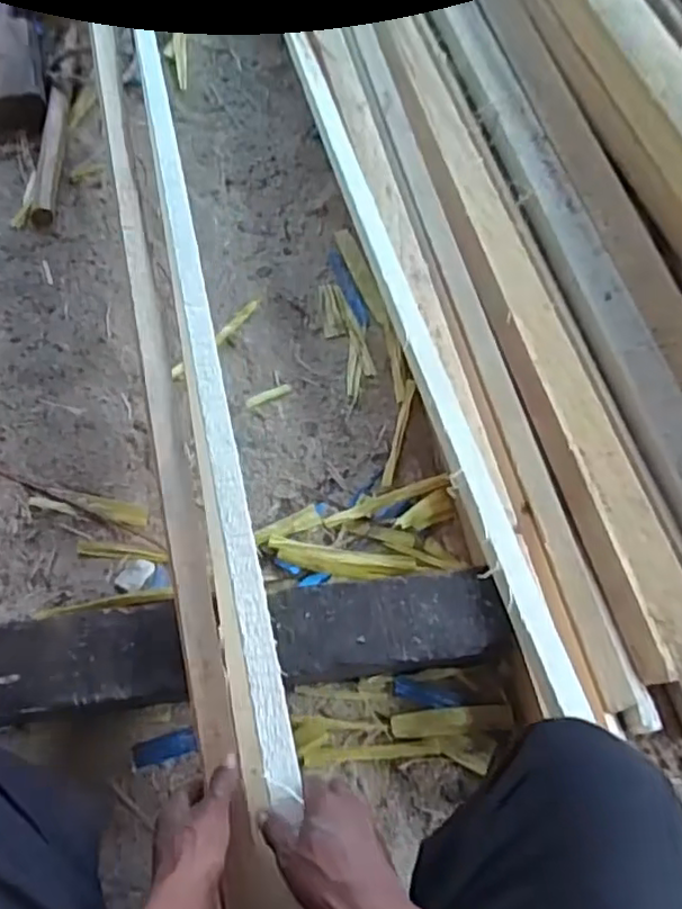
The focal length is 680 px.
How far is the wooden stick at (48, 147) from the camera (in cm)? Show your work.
Edges: (62, 91), (39, 224)
Actual size: about 22.2 cm
Size in pixels = sqrt((62 - 39)^2 + (224 - 91)^2) = 135 px
Distance = focal length * actual size / size in pixels = 680 * 22.2 / 135 = 111.8 cm
